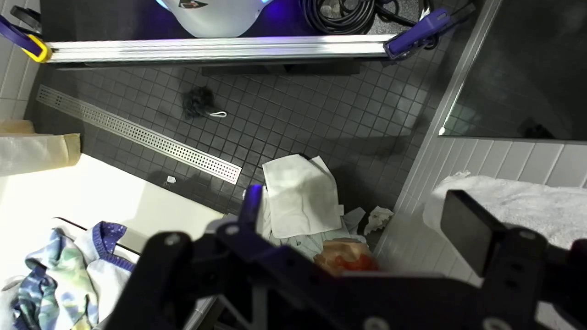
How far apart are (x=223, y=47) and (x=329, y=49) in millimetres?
161

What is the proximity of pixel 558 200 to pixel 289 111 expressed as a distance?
1.025 m

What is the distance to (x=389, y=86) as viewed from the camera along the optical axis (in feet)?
4.226

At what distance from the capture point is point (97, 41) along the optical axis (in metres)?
0.513

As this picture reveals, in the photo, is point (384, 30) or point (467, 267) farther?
point (467, 267)

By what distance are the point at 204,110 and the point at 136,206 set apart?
0.510 m

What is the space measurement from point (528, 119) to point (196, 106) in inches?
43.29

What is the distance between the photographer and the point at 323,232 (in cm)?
126.7

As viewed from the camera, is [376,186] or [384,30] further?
[376,186]

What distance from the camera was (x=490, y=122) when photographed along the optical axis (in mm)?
866

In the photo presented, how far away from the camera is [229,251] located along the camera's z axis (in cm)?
10.7

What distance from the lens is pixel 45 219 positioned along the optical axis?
145.1cm

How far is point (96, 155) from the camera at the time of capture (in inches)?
56.33

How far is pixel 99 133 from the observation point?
4.644 feet

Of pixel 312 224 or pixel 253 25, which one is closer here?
pixel 253 25

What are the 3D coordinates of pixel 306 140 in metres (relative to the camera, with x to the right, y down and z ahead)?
(0.047, -0.097, 1.325)

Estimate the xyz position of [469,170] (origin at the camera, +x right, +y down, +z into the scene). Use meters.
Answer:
(0.430, 0.013, 0.823)

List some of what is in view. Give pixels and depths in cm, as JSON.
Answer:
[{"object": "towel", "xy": [513, 201], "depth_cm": 42.5}, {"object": "white folded cloth", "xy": [302, 196], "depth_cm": 129.3}, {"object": "dark loofah", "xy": [197, 101], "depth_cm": 133.8}]
